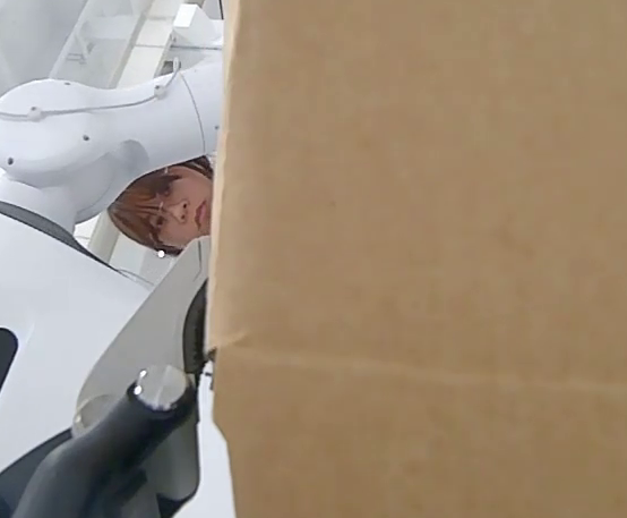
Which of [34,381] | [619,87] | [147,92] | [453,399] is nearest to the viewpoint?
[453,399]

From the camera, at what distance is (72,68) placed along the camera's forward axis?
4857 millimetres

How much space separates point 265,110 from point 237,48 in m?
0.01

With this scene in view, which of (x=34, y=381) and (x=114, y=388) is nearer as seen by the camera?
(x=114, y=388)

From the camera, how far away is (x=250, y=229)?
0.208ft

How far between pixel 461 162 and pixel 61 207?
481 mm

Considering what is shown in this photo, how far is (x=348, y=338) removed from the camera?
0.06 metres

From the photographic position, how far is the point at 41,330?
0.35 m

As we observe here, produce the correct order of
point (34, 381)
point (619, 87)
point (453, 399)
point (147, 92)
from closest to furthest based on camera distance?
1. point (453, 399)
2. point (619, 87)
3. point (34, 381)
4. point (147, 92)

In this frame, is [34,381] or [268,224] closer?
[268,224]

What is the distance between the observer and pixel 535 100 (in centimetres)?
7.7

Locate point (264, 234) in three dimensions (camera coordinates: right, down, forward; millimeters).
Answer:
(-6, -3, 63)

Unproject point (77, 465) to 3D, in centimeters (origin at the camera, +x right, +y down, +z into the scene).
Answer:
(-3.2, 2.8, 7.0)

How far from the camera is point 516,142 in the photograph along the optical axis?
7.3cm

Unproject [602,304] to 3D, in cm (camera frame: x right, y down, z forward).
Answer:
(3.3, 0.5, 6.5)

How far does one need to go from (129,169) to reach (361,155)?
1.675 feet

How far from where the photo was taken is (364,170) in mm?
69

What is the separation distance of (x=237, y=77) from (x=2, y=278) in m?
0.35

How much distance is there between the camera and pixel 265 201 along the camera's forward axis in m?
0.07

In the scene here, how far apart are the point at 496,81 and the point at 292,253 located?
0.04 metres

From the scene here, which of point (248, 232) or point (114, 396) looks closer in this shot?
point (248, 232)

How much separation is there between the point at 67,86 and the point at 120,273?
0.19m

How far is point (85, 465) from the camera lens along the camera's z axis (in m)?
0.07
